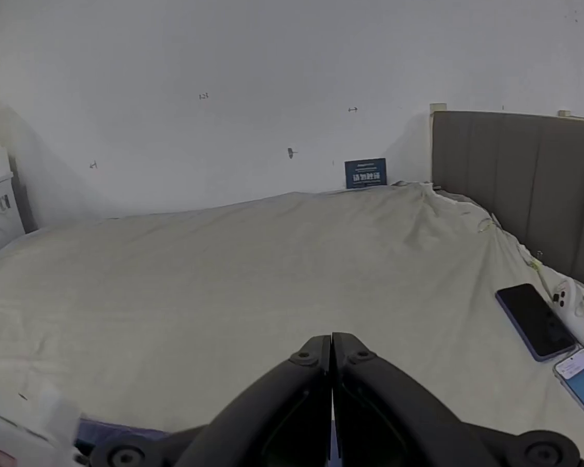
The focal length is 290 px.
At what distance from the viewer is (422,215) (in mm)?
768

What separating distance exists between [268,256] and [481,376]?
0.526 meters

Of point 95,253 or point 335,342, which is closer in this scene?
point 335,342

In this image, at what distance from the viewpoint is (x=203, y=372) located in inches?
15.97

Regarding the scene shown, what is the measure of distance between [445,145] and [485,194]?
0.321m

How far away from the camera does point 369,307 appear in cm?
48.1

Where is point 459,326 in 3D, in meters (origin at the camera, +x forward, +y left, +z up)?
(0.390, -0.252, -0.150)

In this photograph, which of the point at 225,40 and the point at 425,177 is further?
the point at 425,177

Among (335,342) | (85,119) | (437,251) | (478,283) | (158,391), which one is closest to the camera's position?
(335,342)

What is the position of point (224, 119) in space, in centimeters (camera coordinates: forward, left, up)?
(114.4, 28.9, 46.5)

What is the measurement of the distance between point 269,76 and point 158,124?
52.9 centimetres

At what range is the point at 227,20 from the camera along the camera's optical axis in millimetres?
981

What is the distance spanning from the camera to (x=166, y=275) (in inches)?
26.77

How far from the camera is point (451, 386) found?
0.308 meters

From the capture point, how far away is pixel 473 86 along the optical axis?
102.0cm

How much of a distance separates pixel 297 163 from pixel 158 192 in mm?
655

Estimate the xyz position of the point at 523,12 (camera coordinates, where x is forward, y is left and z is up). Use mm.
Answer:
(826, -1087, 1074)

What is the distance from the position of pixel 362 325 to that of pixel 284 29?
3.655ft

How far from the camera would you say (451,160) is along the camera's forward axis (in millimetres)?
880

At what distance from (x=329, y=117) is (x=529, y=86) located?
1031 millimetres

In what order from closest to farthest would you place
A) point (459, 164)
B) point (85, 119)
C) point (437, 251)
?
point (437, 251)
point (459, 164)
point (85, 119)

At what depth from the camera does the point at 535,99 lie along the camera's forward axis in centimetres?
100.2

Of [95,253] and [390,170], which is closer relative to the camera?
[95,253]
